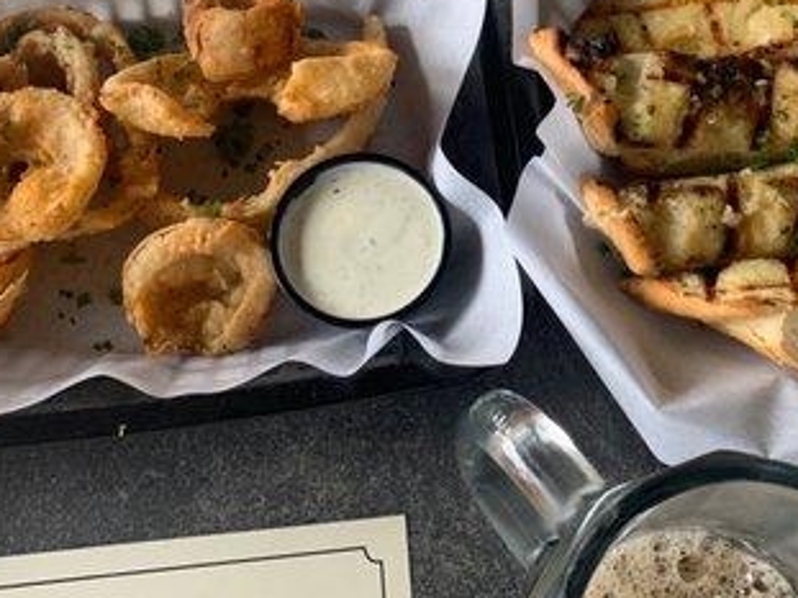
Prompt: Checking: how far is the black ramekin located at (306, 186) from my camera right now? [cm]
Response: Approximately 75.4cm

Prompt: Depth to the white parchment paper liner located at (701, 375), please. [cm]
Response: Approximately 72.5cm

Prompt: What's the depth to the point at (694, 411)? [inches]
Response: Approximately 27.6in

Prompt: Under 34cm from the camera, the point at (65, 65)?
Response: No

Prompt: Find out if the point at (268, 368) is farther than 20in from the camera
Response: Yes

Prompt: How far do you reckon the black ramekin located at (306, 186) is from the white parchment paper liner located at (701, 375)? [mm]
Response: Approximately 172mm

